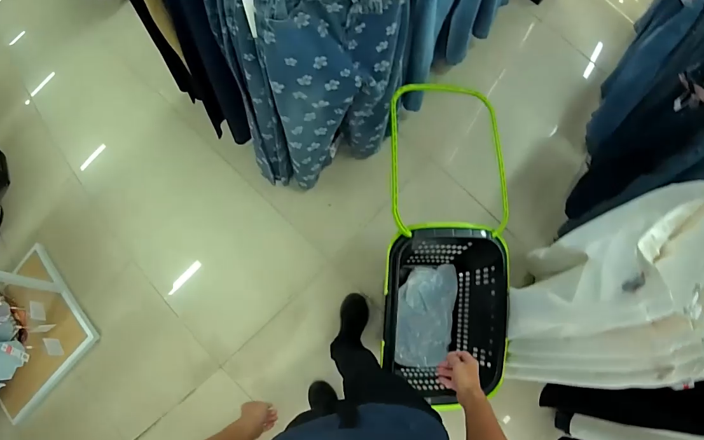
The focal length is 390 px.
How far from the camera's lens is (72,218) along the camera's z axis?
163.5cm

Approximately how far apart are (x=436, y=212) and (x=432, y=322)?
0.441 m

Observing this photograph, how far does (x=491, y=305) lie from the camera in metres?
1.190

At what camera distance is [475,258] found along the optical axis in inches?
52.32

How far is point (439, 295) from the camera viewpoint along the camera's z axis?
149.5 centimetres

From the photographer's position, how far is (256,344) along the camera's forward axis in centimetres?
145.3

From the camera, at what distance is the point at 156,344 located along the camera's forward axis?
4.685ft

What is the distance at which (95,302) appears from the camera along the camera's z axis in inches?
58.84

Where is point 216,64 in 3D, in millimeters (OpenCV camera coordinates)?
(-350, -412, 929)

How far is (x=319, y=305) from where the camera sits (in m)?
1.529

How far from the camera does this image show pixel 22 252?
150.3 centimetres

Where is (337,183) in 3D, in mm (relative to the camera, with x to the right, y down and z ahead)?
(-62, -153, 1659)

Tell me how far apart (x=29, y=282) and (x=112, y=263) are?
1.460 feet

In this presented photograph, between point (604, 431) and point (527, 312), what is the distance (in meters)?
0.496

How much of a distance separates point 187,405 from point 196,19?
1414 millimetres

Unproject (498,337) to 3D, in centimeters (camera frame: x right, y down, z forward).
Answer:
(46.3, 36.2, 111.2)
